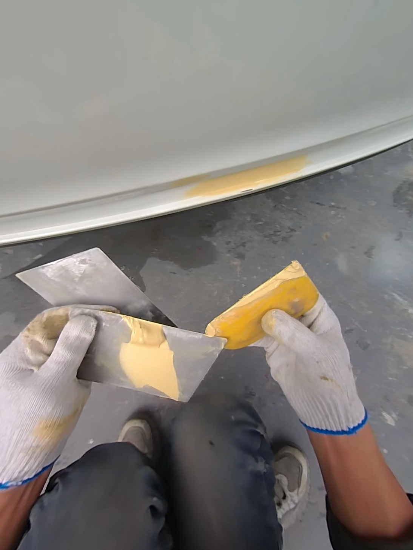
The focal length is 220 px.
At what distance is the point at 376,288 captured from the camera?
623mm

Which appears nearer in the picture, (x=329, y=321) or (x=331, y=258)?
(x=329, y=321)

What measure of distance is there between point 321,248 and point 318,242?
0.068 ft

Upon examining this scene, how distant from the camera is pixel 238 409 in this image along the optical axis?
0.909 ft

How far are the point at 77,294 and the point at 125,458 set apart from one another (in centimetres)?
19.1

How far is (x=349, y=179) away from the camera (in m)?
0.695

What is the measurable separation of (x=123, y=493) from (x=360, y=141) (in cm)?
45.1

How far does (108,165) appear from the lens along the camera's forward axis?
0.204 meters

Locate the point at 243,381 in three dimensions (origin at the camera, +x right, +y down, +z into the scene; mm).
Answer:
(99, 289, 584)

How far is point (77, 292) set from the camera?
20.5 cm

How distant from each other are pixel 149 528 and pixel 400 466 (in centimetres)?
66.5

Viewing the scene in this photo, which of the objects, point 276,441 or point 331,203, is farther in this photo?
point 331,203

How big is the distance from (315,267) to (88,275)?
0.598 m

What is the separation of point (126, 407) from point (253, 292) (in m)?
0.586

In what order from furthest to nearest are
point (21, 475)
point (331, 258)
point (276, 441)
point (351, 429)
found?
point (331, 258) → point (276, 441) → point (351, 429) → point (21, 475)

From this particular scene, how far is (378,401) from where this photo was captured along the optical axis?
56.0 cm

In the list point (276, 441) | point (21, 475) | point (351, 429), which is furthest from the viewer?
point (276, 441)

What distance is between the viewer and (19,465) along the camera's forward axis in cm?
16.6

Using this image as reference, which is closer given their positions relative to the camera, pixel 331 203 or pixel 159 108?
pixel 159 108

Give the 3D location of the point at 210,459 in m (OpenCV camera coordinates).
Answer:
(0.004, 0.205, 0.240)

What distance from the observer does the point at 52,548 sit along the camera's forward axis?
17.5 centimetres

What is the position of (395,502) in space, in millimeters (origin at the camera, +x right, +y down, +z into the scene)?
(182, 219, 208)

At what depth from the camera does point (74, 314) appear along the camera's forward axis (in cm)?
19.7
